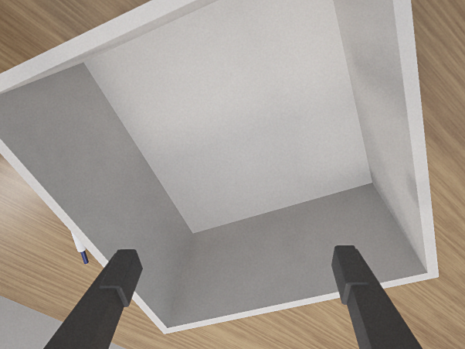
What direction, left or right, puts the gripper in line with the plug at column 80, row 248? Left.
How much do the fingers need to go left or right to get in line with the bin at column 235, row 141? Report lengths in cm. Left by 0.5 cm.
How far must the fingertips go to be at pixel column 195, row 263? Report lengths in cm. About 10.7 cm.
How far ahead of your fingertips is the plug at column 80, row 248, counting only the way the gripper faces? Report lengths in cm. About 9.3 cm.
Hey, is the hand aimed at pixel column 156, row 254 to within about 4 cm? No.
